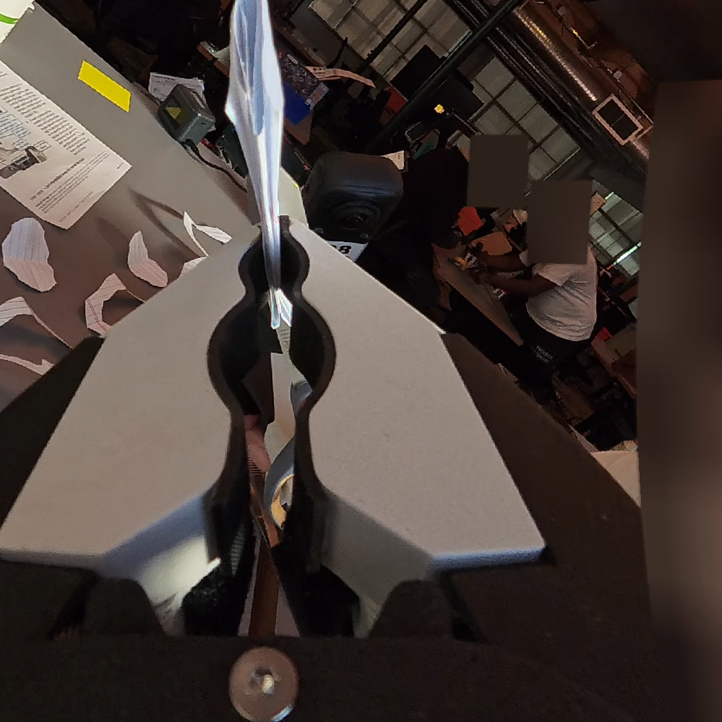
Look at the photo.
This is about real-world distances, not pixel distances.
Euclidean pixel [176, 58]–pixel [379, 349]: 3464 mm
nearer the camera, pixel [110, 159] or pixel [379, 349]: Pixel [379, 349]
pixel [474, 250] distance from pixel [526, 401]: 4371 mm
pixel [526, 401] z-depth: 89 mm
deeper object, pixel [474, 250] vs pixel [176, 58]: Pixel [474, 250]
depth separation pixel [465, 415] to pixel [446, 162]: 3270 mm
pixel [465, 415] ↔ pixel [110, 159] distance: 669 mm
